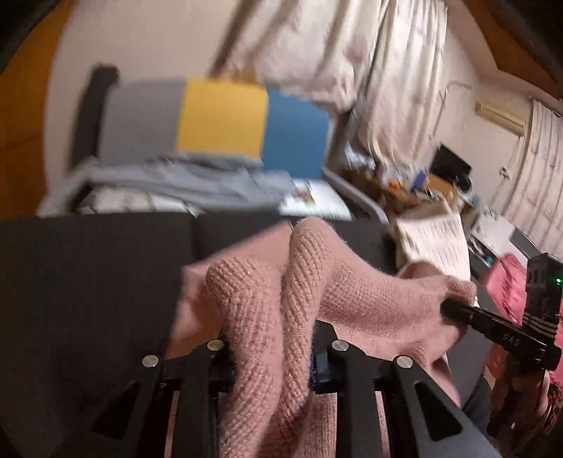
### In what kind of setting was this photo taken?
Indoors, in a cluttered room with curtains

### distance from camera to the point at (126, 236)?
The camera sees the point at (126, 236) at a depth of 13.2 inches.

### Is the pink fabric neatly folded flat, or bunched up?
Bunched up

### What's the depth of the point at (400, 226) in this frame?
The range from the camera to the point at (400, 226) is 18.9 inches.

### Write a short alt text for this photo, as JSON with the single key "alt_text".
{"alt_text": "Black robotic grippers hold up a bunched pink garment over a dark surface, with a striped cushion and curtains in the background."}

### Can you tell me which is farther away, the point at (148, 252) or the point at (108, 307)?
Given the point at (148, 252) and the point at (108, 307), the farther one from the lens is the point at (148, 252).

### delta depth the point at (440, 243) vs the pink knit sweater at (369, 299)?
Along the optical axis, the point at (440, 243) is offset behind the pink knit sweater at (369, 299) by 13.0 inches.

